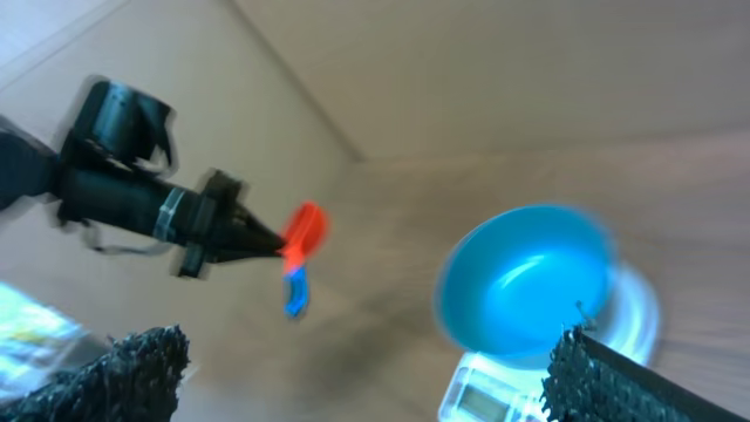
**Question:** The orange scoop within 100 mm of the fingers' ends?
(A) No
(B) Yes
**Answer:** (A) No

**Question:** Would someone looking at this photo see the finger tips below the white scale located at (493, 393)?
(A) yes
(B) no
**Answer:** (B) no

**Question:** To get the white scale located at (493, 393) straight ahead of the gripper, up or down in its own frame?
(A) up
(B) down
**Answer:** (B) down

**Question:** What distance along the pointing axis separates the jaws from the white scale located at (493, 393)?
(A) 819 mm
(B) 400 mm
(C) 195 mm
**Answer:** (C) 195 mm

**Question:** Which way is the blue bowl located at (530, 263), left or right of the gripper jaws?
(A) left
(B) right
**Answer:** (B) right

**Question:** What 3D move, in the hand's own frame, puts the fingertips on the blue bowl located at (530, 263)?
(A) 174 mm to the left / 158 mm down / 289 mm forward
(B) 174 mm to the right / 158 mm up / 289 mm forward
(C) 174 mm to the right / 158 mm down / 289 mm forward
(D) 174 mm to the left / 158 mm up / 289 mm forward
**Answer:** (C) 174 mm to the right / 158 mm down / 289 mm forward

